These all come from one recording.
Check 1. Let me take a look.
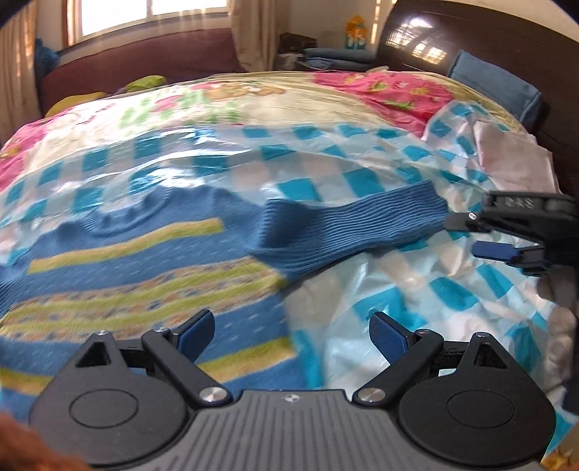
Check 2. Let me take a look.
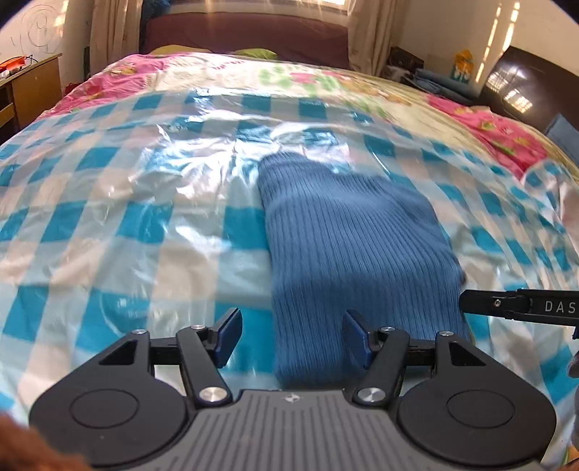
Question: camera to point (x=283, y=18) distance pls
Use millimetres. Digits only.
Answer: 1453

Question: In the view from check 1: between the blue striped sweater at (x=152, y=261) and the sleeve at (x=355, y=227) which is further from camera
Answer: sleeve

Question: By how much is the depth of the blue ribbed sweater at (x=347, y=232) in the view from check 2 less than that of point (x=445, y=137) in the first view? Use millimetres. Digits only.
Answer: 378

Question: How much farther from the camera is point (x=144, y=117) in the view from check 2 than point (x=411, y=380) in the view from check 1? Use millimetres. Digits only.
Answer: 323

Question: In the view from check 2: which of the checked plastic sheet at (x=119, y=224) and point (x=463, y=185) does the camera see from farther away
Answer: point (x=463, y=185)

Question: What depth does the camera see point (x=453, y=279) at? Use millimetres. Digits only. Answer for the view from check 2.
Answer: 199

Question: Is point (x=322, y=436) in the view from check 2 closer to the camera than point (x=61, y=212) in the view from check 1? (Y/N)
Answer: Y.

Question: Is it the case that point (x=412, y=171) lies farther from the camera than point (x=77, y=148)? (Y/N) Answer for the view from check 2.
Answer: Y.

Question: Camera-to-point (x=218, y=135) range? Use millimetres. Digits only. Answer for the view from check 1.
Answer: 471

